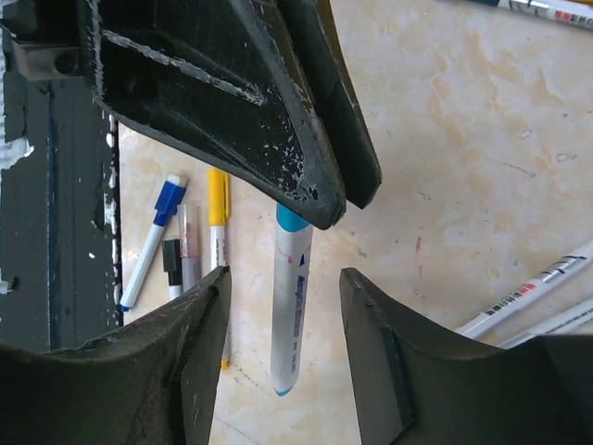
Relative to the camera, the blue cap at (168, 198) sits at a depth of 265 mm.
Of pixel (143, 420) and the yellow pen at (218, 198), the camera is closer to pixel (143, 420).
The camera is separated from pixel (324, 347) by 238 mm.
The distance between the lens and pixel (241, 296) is 256 mm.
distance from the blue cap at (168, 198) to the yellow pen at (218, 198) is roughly 39 mm
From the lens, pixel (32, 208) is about 306 mm away.
